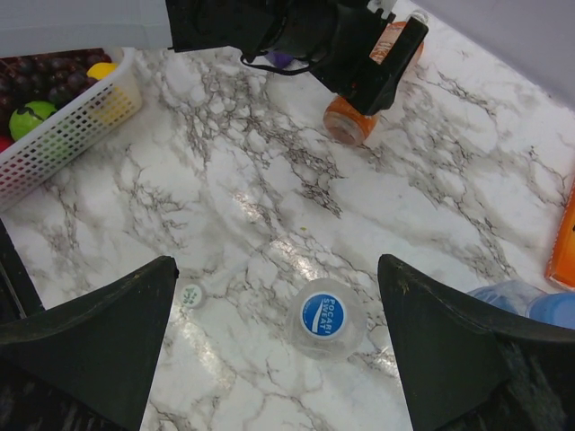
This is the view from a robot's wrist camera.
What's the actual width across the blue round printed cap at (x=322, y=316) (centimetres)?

approximately 2.6 cm

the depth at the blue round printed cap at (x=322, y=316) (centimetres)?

approximately 20.9 cm

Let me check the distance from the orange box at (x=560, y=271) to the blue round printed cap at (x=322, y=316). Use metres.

approximately 0.318 m

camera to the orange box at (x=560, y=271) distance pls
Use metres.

approximately 0.375 m

